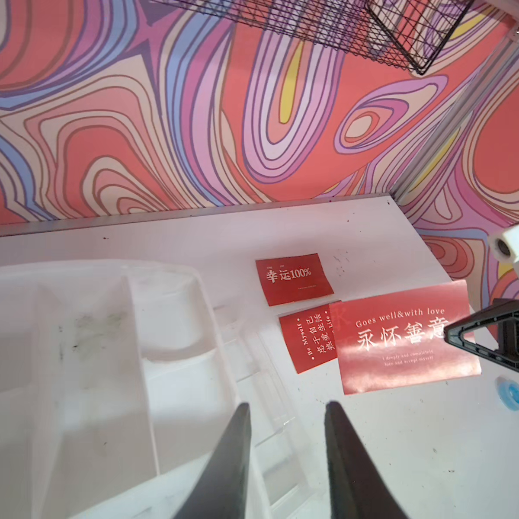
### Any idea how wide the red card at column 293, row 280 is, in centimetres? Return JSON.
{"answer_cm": 8.9}

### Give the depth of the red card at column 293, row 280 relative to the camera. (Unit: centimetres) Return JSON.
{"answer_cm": 57.7}

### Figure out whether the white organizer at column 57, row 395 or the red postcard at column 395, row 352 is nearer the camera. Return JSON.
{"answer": "white organizer"}

